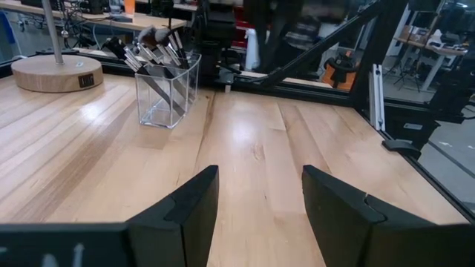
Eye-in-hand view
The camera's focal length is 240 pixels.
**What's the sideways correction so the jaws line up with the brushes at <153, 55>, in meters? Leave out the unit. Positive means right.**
-0.145

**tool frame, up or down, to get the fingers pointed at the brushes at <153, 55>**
up

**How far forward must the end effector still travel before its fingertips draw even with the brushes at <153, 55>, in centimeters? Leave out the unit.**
29.5

